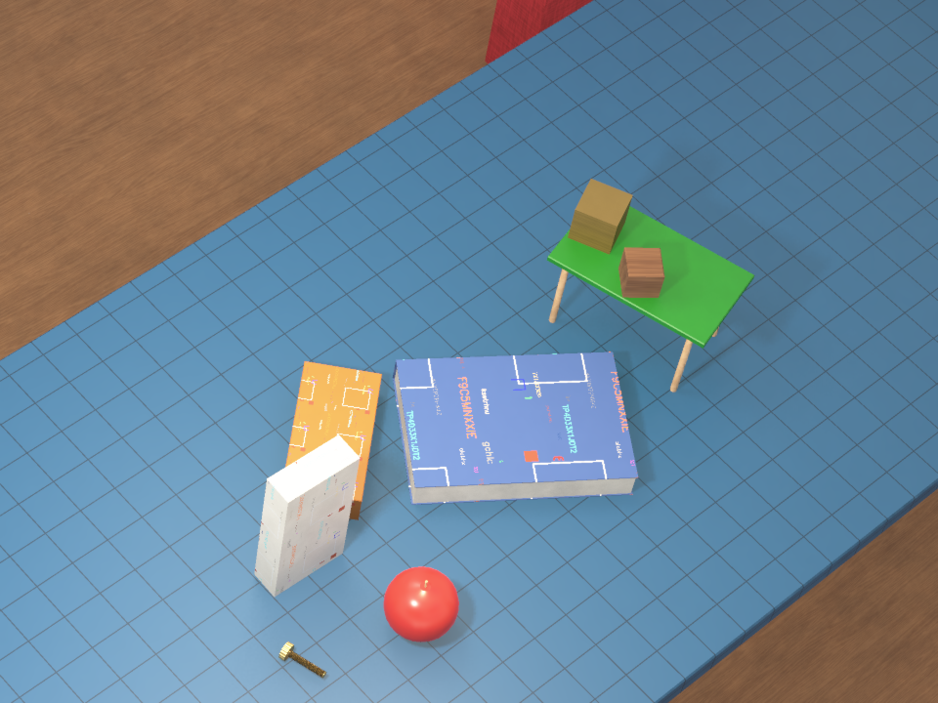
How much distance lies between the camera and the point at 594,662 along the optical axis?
284.2 cm

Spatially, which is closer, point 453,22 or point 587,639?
point 587,639

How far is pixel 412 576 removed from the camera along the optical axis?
279.4cm

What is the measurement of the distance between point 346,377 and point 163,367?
0.202m

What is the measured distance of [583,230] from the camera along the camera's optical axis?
3000 millimetres

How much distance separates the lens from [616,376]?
9.900 feet

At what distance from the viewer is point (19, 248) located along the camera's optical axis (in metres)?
3.880

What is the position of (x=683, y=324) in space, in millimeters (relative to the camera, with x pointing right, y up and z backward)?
(232, 29, -2970)

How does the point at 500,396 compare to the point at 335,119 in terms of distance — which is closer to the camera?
the point at 500,396

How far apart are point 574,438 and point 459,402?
0.130 m

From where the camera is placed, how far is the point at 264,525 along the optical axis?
2766 millimetres

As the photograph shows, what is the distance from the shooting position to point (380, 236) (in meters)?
3.133

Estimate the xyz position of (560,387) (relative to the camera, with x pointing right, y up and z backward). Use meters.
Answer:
(0.100, -0.039, -2.999)

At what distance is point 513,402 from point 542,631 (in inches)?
10.52

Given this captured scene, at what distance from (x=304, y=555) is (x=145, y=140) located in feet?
4.447

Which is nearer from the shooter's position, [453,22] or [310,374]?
[310,374]

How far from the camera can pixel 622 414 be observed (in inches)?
117.66
